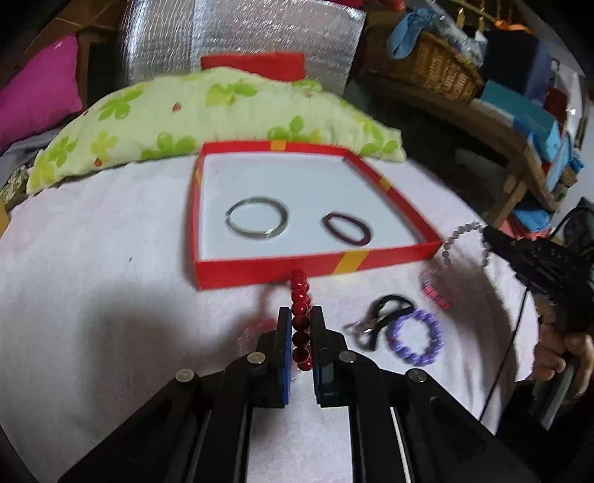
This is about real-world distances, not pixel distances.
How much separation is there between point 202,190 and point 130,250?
0.115m

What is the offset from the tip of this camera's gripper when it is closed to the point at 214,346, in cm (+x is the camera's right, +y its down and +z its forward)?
(-5.6, 2.8, 0.9)

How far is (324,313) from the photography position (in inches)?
6.78

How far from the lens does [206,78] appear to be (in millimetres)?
366

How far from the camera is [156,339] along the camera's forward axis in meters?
0.131

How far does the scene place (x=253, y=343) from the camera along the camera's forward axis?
0.146 m

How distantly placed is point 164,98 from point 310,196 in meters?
0.332

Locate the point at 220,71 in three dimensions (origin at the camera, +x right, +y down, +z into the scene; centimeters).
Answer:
(-20.2, -48.4, 43.1)

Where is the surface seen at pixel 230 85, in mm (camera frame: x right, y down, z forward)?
(-136, -345, 355)

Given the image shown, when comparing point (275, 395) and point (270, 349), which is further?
point (270, 349)

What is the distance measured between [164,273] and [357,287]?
169 mm

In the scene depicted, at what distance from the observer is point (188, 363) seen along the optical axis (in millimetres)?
126

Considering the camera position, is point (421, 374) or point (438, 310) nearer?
point (421, 374)

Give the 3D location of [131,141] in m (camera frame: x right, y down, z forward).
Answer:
(-0.280, -0.192, 0.274)

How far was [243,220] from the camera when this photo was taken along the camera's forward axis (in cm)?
22.7

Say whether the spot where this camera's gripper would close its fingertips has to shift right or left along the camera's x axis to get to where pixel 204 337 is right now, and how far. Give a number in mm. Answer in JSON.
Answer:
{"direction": "left", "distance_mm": 64}

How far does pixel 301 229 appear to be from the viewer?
0.761 feet

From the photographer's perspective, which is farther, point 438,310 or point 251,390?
point 438,310

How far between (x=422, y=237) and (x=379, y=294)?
126mm

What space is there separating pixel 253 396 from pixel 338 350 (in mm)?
37

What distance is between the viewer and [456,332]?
0.175 m

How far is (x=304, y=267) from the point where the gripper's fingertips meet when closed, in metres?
0.054

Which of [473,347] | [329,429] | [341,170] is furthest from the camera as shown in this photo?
[341,170]

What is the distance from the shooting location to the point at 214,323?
151 millimetres

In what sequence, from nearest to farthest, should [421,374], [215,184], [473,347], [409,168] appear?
1. [421,374]
2. [473,347]
3. [215,184]
4. [409,168]

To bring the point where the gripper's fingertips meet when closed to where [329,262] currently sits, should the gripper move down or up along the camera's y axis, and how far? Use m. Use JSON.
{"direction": "up", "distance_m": 0.028}

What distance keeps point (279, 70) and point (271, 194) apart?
0.756 metres
